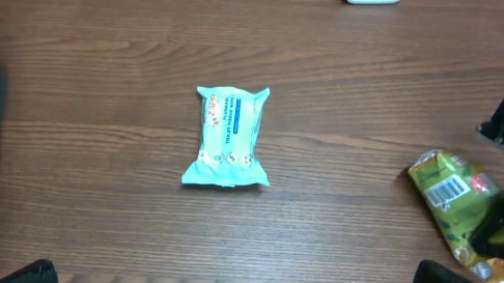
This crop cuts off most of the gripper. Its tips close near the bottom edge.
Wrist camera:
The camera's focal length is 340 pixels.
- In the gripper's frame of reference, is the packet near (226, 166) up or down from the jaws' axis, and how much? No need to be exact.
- Go 8 cm down.
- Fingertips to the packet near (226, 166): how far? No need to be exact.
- The gap is 25 cm.
